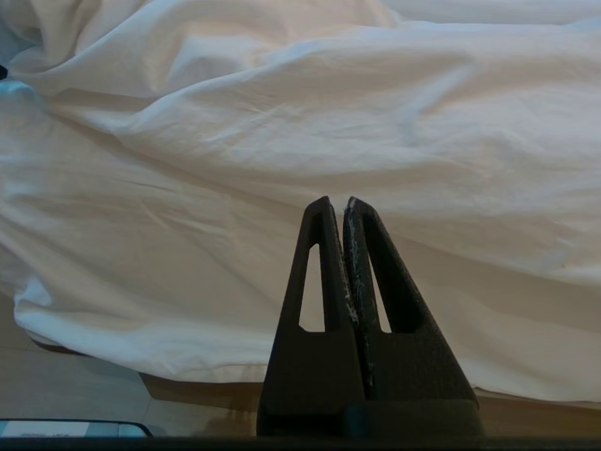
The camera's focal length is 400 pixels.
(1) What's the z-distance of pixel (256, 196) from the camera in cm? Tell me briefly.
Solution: Approximately 35.5 cm.
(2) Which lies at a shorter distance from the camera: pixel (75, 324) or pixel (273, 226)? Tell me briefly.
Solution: Pixel (273, 226) is in front.
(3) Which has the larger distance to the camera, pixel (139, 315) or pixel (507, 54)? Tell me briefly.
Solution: It would be pixel (139, 315).
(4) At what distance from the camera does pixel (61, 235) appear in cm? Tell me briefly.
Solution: The camera is 42.5 cm from pixel (61, 235).
